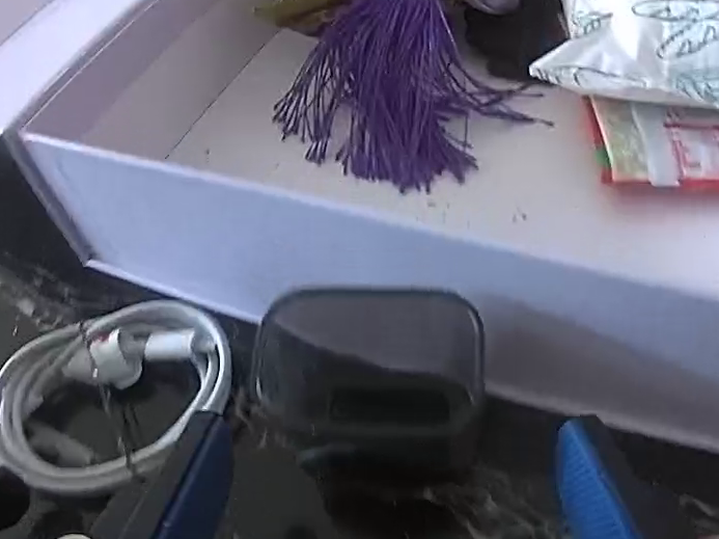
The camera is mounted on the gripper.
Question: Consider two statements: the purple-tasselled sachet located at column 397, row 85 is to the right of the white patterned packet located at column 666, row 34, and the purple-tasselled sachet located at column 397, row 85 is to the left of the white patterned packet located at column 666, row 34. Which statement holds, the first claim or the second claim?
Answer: the second claim

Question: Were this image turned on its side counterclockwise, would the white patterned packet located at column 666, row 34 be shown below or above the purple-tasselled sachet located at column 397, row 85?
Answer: above

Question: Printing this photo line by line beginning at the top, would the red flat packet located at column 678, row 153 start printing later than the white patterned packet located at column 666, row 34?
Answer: yes

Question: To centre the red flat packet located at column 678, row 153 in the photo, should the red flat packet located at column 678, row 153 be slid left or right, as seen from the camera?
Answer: left

